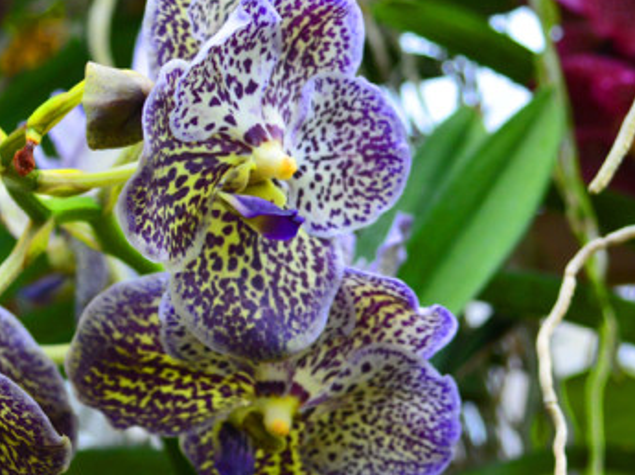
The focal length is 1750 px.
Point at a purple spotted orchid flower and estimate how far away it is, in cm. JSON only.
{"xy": [278, 402], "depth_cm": 32.9}
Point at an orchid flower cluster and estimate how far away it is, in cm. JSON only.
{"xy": [192, 208], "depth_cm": 30.4}
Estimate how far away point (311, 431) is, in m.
0.339
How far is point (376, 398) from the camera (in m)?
0.334
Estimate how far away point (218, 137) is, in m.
0.303
